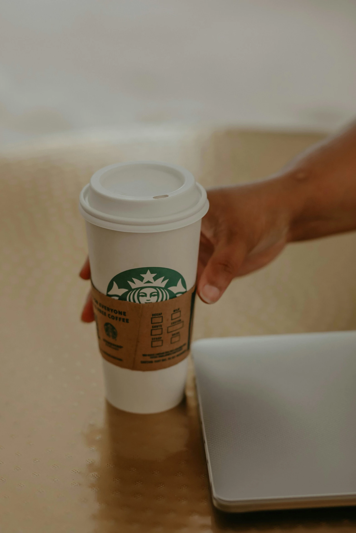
Q1. Kindly provide the distance between the white plastic lid @ 142,197 and the cardboard cup sleeve @ 144,330. Reply in plain English.
A1. 10.8 cm

Q2. Could you estimate how far the cardboard cup sleeve @ 144,330 is from the camera? Reply in plain English.
A2. 59.7 cm or so.

Q3. What's the depth to the white plastic lid @ 142,197? Reply in plain English.
A3. 55.0 cm.

Q4. how about the point at 347,391, is it farther than 83 cm from the camera
(Y/N)
A4. N

Q5. From this vantage point, how far off is the point at 300,407? Reply in plain English.
A5. Approximately 62.7 cm.

Q6. Where along the depth axis is the point at 159,412, counting from the camera? Reply in plain English.
A6. I'd estimate 65.6 cm.

Q7. Between the point at 347,391 and the point at 159,412, what's the distance? Reply in plain English.
A7. Roughly 15.4 cm in a straight line.

Q8. From the camera's point of view, is the point at 128,443 more than 26 cm away? (Y/N)
A8. Y

